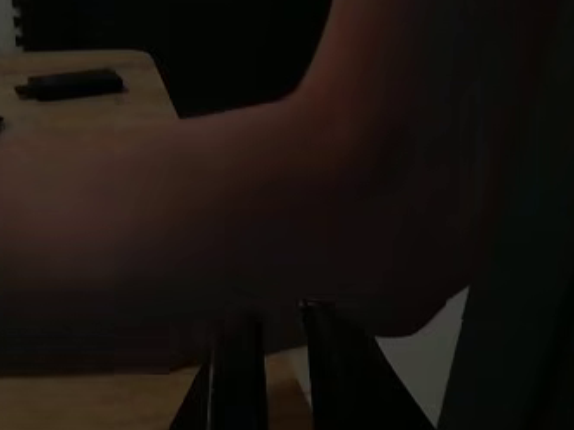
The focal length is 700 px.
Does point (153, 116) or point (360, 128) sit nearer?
point (360, 128)

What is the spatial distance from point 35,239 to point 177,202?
35 mm

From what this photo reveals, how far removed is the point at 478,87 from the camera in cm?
18.4

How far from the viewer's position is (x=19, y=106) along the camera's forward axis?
1.842ft

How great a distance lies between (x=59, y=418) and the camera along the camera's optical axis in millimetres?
258

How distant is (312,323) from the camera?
96 mm

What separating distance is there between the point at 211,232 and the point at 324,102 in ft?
0.151

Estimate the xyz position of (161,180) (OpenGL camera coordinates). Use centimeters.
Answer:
(-3.2, 0.9, -17.3)

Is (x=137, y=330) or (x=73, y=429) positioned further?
(x=73, y=429)

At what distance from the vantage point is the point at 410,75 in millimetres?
181

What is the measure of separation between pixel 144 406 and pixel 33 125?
32.8 cm

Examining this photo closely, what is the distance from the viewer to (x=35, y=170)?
0.171 m

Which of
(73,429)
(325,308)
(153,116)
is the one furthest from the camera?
(153,116)

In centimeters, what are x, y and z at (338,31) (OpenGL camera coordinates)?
(1.4, 4.9, -18.7)

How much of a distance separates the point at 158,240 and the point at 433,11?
0.292 feet

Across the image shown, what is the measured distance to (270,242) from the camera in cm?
17.9

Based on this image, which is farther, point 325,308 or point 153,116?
point 153,116

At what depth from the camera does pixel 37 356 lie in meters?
0.175

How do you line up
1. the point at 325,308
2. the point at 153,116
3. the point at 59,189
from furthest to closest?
the point at 153,116, the point at 59,189, the point at 325,308

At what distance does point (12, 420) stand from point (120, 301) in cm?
11.9

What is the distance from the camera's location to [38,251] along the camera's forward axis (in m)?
0.164

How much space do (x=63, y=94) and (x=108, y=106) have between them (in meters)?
0.041

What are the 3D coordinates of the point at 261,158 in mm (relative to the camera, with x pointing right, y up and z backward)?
(-7, 15, -179)
